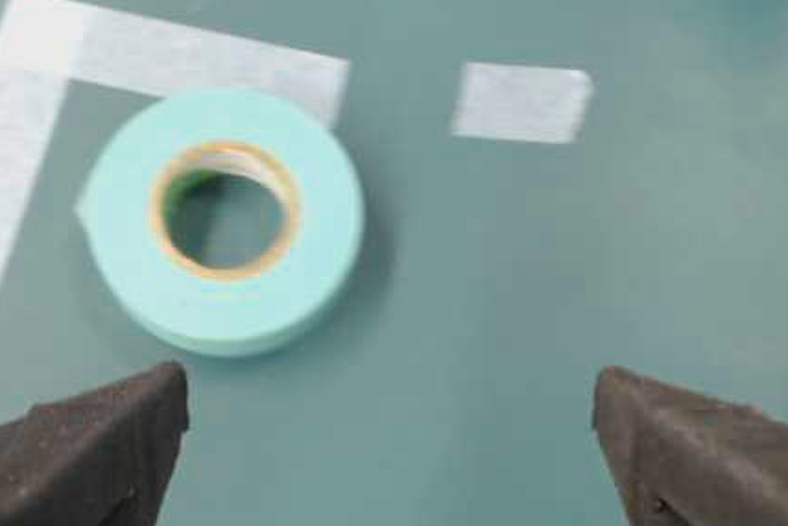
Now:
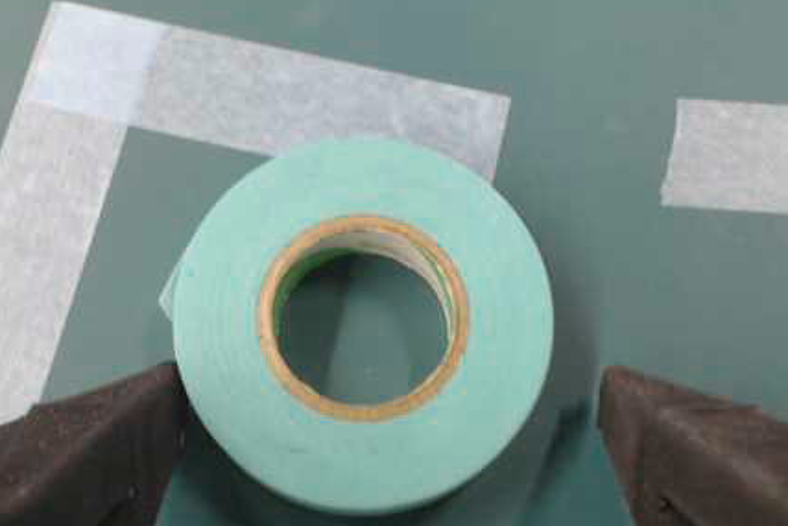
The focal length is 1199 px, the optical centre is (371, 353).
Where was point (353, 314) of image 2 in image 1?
[227, 211]
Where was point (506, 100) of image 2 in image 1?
[346, 63]
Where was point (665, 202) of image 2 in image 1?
[453, 133]
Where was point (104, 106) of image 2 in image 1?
[50, 63]
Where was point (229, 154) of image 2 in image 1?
[139, 97]
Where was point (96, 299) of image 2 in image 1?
[42, 199]
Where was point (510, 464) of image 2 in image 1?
[337, 316]
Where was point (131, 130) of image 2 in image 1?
[70, 80]
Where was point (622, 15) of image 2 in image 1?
[430, 3]
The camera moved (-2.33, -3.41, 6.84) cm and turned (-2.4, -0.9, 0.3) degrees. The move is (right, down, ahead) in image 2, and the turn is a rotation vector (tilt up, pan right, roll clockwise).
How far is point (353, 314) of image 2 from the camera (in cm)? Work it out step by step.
Match in image 1: (227, 211)
Lens distortion: small
With the camera's turn undone = (227, 211) rotated by (2.4, 0.9, -0.3) degrees = (244, 161)
Shift in y = 161 - 314 = -153 px
Pixels from centre = 161 - 353 = -192 px
Depth = (focal length * move down - pixels from centre * move ahead) / shift = (1199 * (-3.41) - (-192) * 6.84) / (-153) = (-4088.59 - (-1313.28)) / (-153) = -2775.31 / (-153) = 18.1 cm
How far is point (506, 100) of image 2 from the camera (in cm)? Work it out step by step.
Match in image 1: (346, 63)
Lens distortion: small
With the camera's turn undone = (346, 63) rotated by (2.4, 0.9, -0.3) degrees = (363, 9)
Shift in x = 363 - 506 = -143 px
Pixels from centre = 363 - 371 = -8 px
Depth = (focal length * move right - pixels from centre * move ahead) / shift = (1199 * (-2.33) - (-8) * 6.84) / (-143) = (-2793.67 - (-54.72)) / (-143) = -2738.95 / (-143) = 19.2 cm
